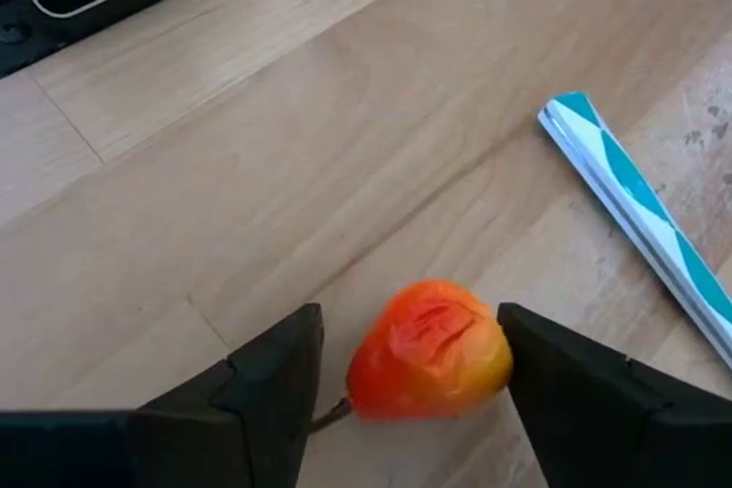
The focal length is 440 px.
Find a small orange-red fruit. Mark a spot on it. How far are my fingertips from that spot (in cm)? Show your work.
Where the fingertips would meet: pixel (407, 321), depth: about 10.9 cm
Small orange-red fruit: pixel (430, 349), depth: about 8.4 cm
Forward = object depth - fingertip depth = 8.4 - 10.9 = -2.5 cm
Right of the fingertips: about 0.2 cm
Down from the fingertips: about 0.1 cm
Straight-line distance = sqrt(forward^2 + right^2 + down^2) = sqrt((-2.5)^2 + 0.2^2 + 0.1^2) = 2.5 cm
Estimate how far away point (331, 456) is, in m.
0.10
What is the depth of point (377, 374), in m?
0.09
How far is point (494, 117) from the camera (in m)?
0.14
